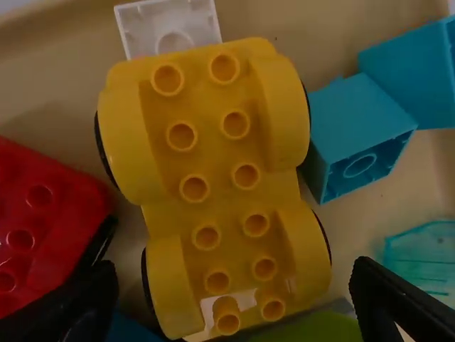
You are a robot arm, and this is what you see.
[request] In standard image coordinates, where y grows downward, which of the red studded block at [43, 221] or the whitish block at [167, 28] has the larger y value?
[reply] the red studded block
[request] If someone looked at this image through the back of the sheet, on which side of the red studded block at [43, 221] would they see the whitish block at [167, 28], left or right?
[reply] left
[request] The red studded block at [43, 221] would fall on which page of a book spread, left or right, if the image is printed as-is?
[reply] left
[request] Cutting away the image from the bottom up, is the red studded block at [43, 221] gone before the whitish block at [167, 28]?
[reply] yes
